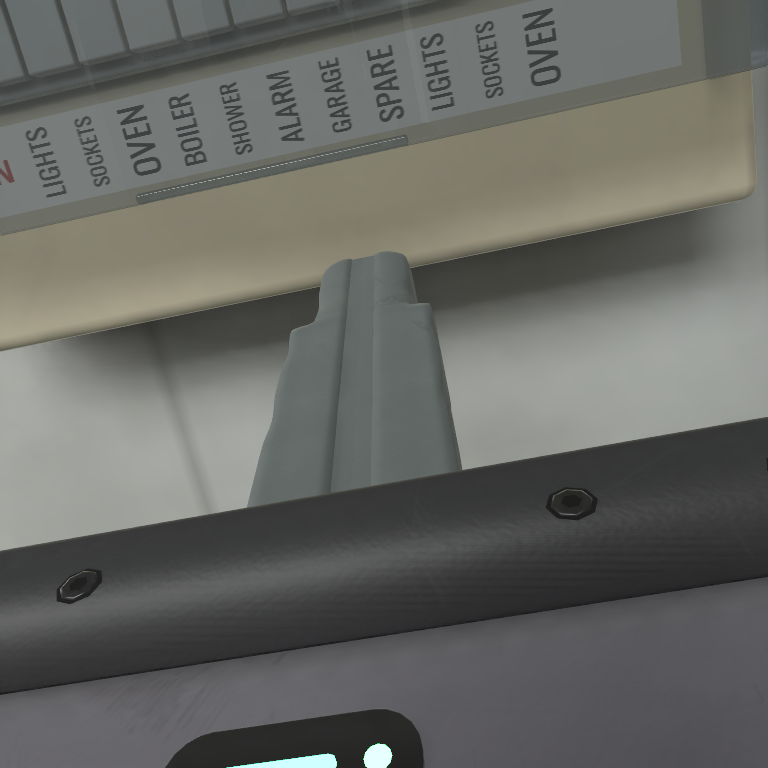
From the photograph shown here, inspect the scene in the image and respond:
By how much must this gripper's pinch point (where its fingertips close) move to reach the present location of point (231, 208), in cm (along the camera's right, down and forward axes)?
(-5.3, -4.3, 7.7)

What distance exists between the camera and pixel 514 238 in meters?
0.262

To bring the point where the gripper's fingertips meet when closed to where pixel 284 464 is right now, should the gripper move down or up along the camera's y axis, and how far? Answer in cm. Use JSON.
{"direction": "down", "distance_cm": 3.4}

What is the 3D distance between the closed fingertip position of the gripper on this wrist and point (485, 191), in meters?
0.095

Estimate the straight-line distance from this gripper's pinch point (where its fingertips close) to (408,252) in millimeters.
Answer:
85

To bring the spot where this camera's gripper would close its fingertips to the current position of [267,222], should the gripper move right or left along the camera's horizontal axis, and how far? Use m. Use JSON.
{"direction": "left", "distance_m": 0.040}

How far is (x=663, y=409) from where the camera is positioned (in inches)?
14.06

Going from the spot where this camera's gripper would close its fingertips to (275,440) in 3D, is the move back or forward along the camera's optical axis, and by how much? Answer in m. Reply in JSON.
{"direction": "back", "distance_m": 0.074}

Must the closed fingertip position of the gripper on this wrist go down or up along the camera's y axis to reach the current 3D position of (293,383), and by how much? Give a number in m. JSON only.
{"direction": "down", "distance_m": 0.022}

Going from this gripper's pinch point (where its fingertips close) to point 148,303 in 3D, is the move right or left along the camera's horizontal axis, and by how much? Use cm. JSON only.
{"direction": "left", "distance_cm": 8.8}

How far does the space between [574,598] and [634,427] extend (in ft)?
1.051

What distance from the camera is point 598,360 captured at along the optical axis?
351 mm

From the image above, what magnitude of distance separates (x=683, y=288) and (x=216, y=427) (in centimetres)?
24.1

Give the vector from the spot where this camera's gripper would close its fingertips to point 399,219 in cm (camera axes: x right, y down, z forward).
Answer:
(0.8, -3.8, 7.6)

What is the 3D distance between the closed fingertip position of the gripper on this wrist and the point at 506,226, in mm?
96

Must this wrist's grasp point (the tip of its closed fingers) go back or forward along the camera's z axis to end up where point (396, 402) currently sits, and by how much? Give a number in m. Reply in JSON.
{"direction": "back", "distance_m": 0.072}

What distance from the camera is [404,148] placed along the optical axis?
25.3 centimetres

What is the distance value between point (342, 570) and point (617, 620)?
0.082 ft

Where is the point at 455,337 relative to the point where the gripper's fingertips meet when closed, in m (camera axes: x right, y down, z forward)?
(0.038, -0.001, 0.165)

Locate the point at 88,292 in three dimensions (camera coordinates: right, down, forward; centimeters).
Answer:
(-11.3, -3.5, 27.4)
